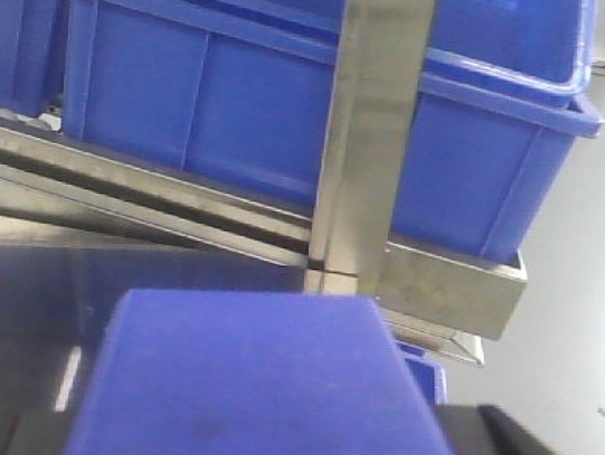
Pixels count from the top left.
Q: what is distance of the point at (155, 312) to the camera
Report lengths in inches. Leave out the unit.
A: 4.1
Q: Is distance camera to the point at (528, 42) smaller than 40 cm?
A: No
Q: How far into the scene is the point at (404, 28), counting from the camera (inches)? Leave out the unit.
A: 21.4
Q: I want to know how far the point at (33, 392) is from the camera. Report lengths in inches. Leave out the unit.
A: 17.9
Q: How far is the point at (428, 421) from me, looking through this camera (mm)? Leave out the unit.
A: 85
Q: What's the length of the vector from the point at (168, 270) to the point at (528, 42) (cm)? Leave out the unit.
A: 46.4
